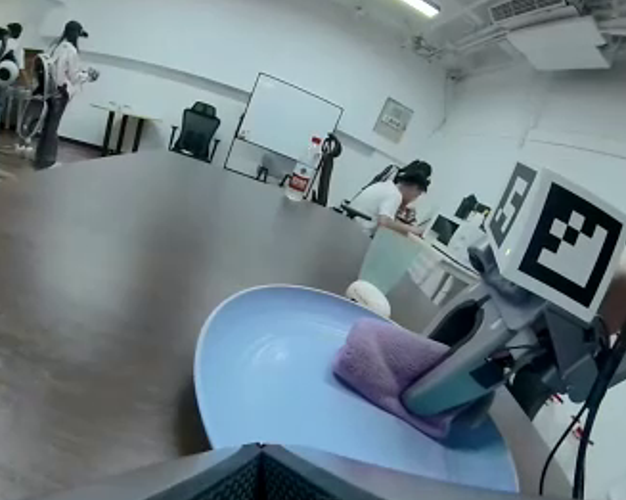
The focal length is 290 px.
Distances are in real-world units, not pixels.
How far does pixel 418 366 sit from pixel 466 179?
4.32 m

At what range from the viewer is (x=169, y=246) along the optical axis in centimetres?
31.2

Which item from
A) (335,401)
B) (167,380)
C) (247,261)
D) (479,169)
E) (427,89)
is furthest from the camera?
(427,89)

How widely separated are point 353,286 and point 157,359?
0.27 metres

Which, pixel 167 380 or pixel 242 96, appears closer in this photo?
pixel 167 380

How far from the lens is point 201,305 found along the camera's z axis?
0.24 meters

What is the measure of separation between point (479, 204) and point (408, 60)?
3.50 m

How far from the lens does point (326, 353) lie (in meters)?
0.24

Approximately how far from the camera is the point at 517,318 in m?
0.17

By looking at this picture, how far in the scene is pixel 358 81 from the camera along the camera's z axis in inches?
174.60

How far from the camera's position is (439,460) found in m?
0.17

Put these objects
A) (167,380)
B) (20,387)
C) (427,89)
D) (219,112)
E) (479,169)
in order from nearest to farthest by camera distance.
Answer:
(20,387), (167,380), (479,169), (219,112), (427,89)

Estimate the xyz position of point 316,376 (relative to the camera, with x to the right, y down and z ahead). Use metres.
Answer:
(0.005, 0.096, 0.209)

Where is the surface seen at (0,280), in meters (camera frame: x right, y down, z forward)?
(-0.231, 0.011, 0.142)

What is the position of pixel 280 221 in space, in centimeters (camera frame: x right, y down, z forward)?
(-7.0, -6.4, 64.3)

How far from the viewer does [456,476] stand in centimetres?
15.3

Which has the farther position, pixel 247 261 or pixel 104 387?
pixel 247 261

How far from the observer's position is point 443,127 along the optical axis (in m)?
4.78

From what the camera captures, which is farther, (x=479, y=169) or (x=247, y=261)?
(x=479, y=169)

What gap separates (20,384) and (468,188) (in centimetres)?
438.8

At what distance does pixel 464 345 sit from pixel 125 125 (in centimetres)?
500.6

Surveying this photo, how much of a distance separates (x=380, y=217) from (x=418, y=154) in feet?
10.66

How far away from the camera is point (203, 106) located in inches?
157.19
